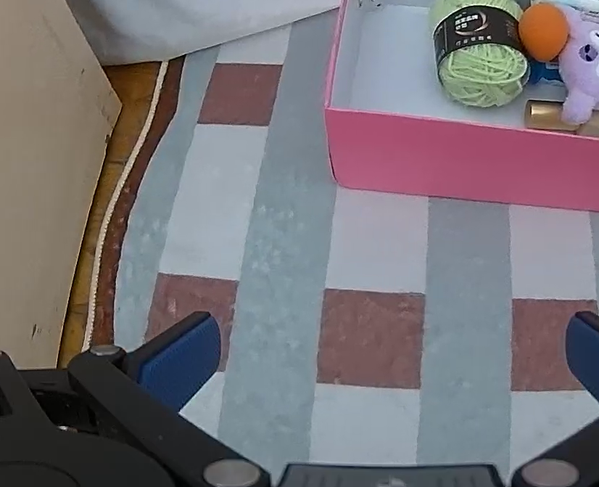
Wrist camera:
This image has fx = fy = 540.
what is distance of the pink box at pixel (528,168) to the camera
(in centimeters) Use a full sentence. Answer: Looking through the camera, the pink box at pixel (528,168) is about 34.0 centimetres away.
what is distance of the green yarn ball at pixel (477,48) to the camera
(in centimeters) Use a full sentence. Answer: Looking through the camera, the green yarn ball at pixel (477,48) is about 36.7 centimetres away.
what is distance of the orange ball at pixel (544,28) to the camera
(in centimeters) Use a full sentence. Answer: Looking through the camera, the orange ball at pixel (544,28) is about 35.5 centimetres away.
what is distance of point (594,67) to the camera
(in centimeters) Use a full sentence. Answer: Looking through the camera, point (594,67) is about 34.9 centimetres away.
what is distance of the striped rug at pixel (376,266) to the camera
(in centimeters) Use a full sentence. Answer: Looking through the camera, the striped rug at pixel (376,266) is about 39.0 centimetres away.
what is distance of point (283,169) to the camera
(in centimeters) Use a full sentence. Answer: Looking through the camera, point (283,169) is about 43.0 centimetres away.
What's the camera depth reading for point (123,214)? (in centimeters) Use a full sentence. Answer: Point (123,214) sits 43.1 centimetres from the camera.
